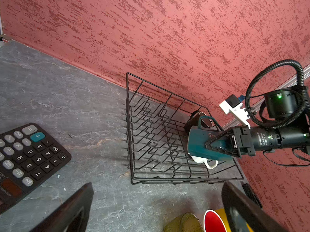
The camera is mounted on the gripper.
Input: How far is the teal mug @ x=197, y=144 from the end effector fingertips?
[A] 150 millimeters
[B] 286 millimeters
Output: [B] 286 millimeters
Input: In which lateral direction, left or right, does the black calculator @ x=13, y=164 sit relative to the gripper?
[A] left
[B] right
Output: [A] left
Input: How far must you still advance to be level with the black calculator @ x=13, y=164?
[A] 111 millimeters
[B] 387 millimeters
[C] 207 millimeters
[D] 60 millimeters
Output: [A] 111 millimeters
